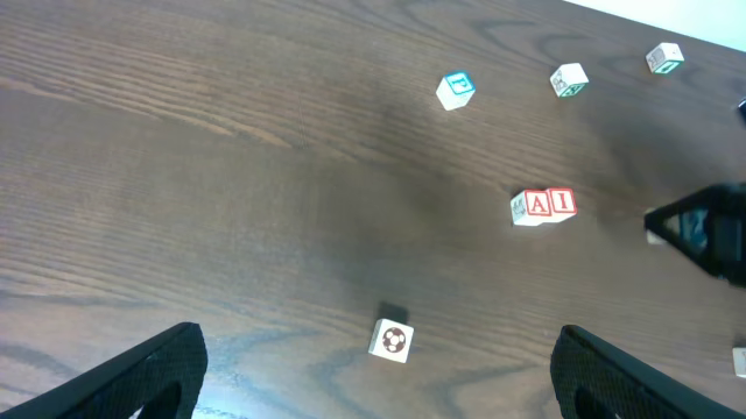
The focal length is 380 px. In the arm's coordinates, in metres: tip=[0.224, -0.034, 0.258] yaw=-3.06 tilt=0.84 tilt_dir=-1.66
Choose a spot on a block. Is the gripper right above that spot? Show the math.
Block: pixel (392, 333)
Going straight down, the gripper lands at: (316, 351)
Gap right in the picture ≈ 0.064 m
Gap up in the picture ≈ 0.016 m
Picture right, in the arm's axes = (cos(yaw), sin(yaw)) = (cos(-3.06), sin(-3.06)) = (-0.997, -0.082)
Picture up, in the arm's axes = (-sin(yaw), cos(yaw)) = (0.082, -0.997)
Move = gap right × picture right + gap up × picture up = 0.064 × (-0.997, -0.082) + 0.016 × (0.082, -0.997) = (-0.062, -0.021) m
Goal = tip + move = (0.224, -0.034) + (-0.062, -0.021) = (0.162, -0.055) m
Distance to move = √((-0.062)² + (-0.021)²) = 0.065 m
Lined up (within 0.02 m)? 0.065 ≥ 0.02, so no
